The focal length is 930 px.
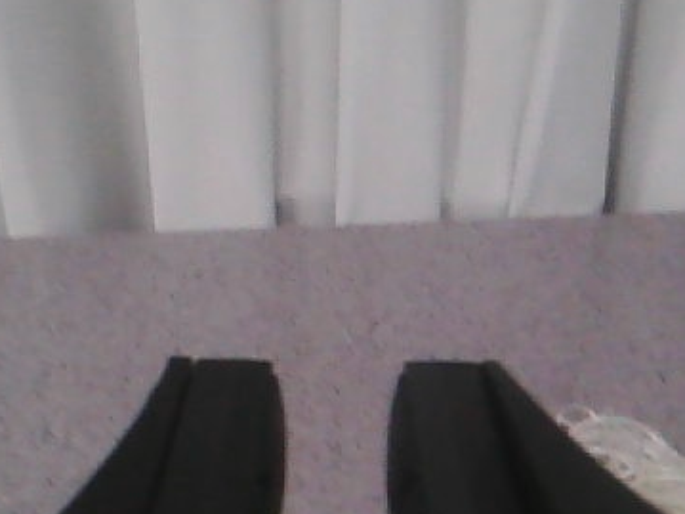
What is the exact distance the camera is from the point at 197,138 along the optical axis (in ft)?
2.208

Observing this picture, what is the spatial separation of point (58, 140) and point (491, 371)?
618 millimetres

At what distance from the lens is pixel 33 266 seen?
26.78 inches

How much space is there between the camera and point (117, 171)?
2.328 ft

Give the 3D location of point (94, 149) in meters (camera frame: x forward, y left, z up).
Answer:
(0.696, 0.185, 0.080)

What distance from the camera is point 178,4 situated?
2.016ft

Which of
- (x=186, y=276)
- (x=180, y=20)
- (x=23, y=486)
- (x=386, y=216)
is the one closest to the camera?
(x=23, y=486)

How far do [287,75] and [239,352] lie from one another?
0.671ft

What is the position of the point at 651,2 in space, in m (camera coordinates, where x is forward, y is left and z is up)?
(0.656, -0.219, 0.180)

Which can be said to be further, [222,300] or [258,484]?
[222,300]

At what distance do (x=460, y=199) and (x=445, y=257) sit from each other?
0.064m

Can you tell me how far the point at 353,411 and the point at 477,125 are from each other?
253 millimetres

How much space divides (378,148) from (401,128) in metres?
0.022

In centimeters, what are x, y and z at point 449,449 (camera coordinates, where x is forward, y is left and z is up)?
(9.6, -1.1, -2.0)

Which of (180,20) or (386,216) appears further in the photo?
(386,216)

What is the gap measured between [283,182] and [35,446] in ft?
0.913

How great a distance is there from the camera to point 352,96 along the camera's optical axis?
0.649 metres

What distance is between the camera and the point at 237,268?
2.217 ft

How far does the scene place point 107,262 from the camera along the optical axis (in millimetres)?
682

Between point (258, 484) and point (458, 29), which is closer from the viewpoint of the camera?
point (258, 484)

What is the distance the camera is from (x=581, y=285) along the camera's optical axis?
25.80 inches

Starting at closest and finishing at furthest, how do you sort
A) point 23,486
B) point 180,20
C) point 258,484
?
point 258,484, point 23,486, point 180,20

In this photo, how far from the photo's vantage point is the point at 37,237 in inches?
28.05
